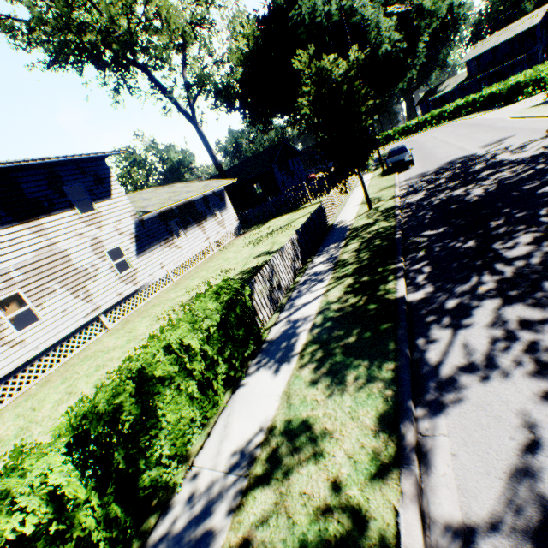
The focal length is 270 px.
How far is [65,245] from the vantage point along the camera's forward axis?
42.5ft

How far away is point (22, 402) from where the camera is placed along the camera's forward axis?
388 inches

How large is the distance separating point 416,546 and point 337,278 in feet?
20.5

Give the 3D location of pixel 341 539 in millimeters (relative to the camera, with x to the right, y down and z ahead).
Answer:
(680, 2682, 2773)

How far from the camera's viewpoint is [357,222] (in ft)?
42.4

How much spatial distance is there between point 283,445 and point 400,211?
10.9m

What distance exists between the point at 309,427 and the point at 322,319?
9.31 feet

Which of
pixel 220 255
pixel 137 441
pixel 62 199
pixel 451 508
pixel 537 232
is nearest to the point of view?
pixel 451 508

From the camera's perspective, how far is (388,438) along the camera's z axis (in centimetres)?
347

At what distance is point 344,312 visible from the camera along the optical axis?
254 inches

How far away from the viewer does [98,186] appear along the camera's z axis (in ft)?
49.0

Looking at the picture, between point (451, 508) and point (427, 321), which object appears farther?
point (427, 321)

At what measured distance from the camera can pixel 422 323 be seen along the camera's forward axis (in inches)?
207

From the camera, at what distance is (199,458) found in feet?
14.4

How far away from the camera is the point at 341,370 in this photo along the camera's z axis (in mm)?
4848

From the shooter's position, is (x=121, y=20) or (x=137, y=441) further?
(x=121, y=20)

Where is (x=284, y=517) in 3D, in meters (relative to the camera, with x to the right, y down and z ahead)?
(0.12, 2.80, 3.15)

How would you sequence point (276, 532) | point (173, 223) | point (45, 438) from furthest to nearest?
1. point (173, 223)
2. point (45, 438)
3. point (276, 532)

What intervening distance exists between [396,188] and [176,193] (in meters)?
15.2

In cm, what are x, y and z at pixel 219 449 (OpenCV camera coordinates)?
(-87, 281, 439)

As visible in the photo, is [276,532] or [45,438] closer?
[276,532]

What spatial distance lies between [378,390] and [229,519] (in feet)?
8.51

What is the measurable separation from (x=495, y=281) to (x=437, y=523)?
4584mm
